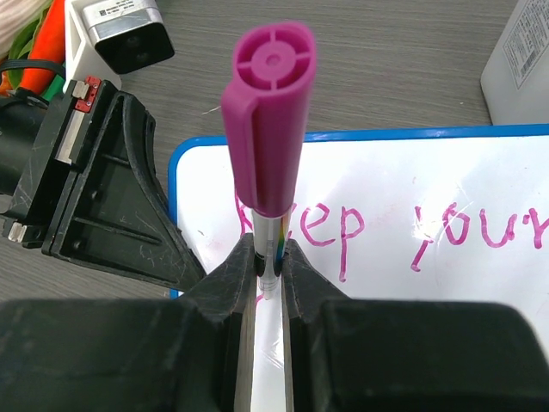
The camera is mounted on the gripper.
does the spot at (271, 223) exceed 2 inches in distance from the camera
Yes.
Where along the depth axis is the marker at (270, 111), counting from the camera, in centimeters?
4.9 centimeters.
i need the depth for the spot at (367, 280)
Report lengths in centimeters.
18.3 centimeters.
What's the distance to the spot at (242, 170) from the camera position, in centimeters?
6.5 centimeters.
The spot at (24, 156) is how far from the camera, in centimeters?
17.8 centimeters.
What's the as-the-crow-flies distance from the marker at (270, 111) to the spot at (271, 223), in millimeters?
42 millimeters.
